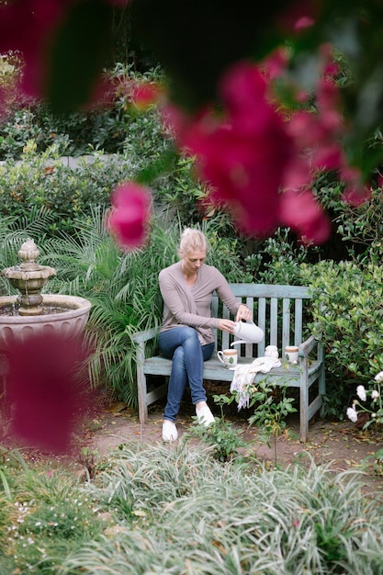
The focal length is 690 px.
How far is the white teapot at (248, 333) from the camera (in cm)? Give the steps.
Edge pixels: (233, 332), (263, 332)
Physical size: about 18.8 cm
Apparent size = 263 - 233 = 30 px
Distance from the camera = focal length * physical size / apparent size = 690 * 18.8 / 30 = 432.4 cm
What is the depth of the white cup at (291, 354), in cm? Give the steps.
Edge pixels: (292, 345), (292, 365)
Physical size: about 11.8 cm
Apparent size = 365 - 345 = 20 px
Distance from the camera = focal length * physical size / apparent size = 690 * 11.8 / 20 = 407.1 cm
